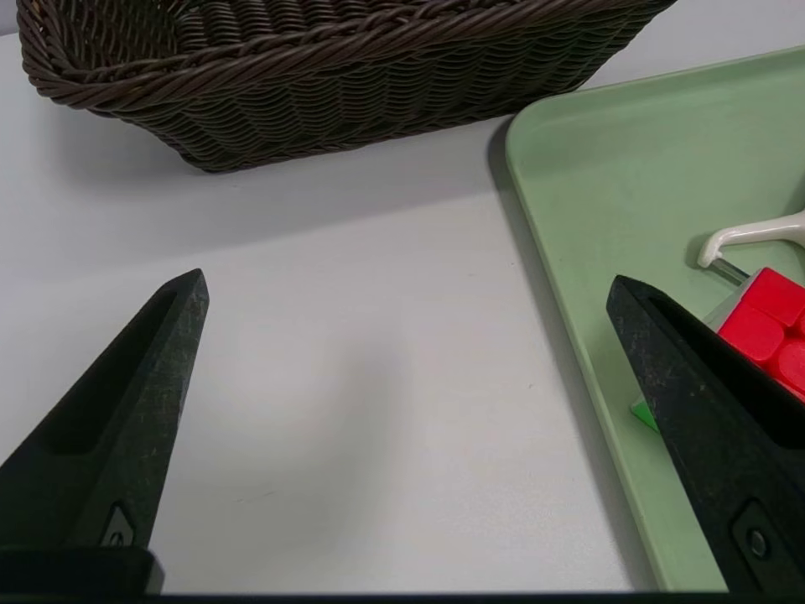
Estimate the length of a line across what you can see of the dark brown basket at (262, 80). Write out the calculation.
Actual span ≈ 26.2 cm
Opposite edges: (34, 85), (578, 85)
Span in the image = 578 − 34 = 544 px
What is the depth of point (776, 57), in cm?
29.6
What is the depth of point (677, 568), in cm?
20.6
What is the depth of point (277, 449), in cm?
24.1
